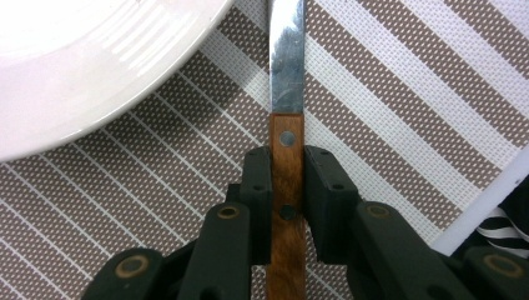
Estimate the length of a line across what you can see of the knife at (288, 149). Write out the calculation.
Actual size: about 1.1 cm
Endpoints: (271, 149), (302, 149)
Apparent size = 302 - 271 = 31 px
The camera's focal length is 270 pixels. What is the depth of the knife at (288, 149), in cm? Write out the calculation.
Distance = focal length * actual size / apparent size = 270 * 1.1 / 31 = 9.6 cm
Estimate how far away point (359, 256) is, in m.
0.068
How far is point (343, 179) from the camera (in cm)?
7.7
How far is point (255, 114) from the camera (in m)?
0.115
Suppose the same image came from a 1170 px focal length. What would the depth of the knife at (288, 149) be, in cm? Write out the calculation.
Distance = focal length * actual size / apparent size = 1170 * 1.1 / 31 = 41.5 cm
